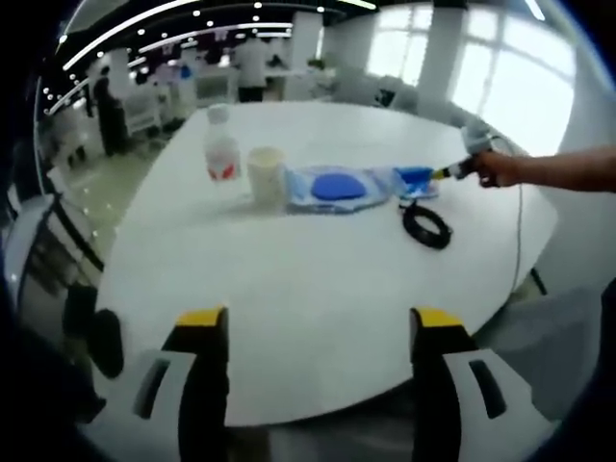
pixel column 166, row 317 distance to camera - 7.5 inches
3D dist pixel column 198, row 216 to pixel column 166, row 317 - 7.3 inches
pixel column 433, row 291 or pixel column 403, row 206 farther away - Pixel column 403, row 206
